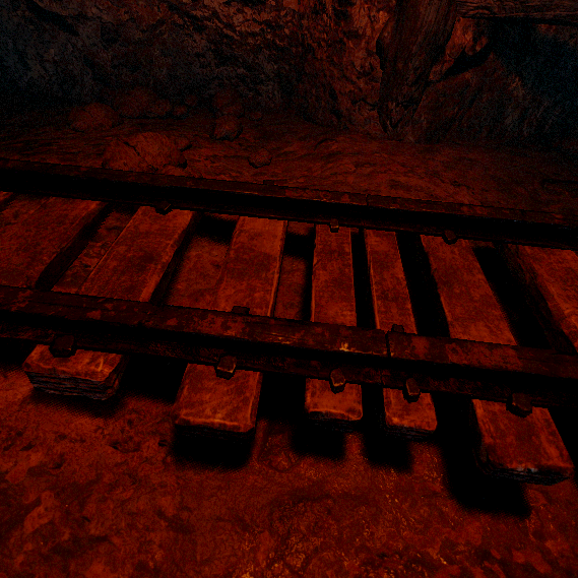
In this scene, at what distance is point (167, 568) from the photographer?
0.77 meters

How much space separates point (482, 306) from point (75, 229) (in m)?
1.53

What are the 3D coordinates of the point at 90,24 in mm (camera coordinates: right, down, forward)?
(-1626, -2162, 2607)

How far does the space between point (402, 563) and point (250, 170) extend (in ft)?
6.71

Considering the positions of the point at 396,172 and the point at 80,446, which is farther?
the point at 396,172

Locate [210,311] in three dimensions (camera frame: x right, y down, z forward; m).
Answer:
(-0.22, 0.06, 0.90)

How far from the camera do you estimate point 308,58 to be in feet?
8.88

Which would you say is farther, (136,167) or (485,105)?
(485,105)

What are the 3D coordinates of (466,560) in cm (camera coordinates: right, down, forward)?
(45, 70, 85)

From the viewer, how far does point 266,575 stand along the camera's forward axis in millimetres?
762

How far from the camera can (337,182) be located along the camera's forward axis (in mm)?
2067

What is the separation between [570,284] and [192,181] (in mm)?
1509

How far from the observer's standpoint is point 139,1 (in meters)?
2.60

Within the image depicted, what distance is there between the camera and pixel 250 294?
1076mm

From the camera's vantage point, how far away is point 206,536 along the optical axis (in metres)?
0.80

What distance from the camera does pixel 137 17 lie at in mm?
2633

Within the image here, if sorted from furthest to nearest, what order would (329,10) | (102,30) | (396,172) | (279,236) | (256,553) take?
1. (102,30)
2. (329,10)
3. (396,172)
4. (279,236)
5. (256,553)

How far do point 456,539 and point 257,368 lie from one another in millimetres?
697

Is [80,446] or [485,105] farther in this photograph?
[485,105]

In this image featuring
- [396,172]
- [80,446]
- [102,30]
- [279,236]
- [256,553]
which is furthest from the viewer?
[102,30]

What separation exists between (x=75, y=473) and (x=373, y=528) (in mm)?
817

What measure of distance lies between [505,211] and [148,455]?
1.58m

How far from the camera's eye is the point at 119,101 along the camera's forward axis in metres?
2.52
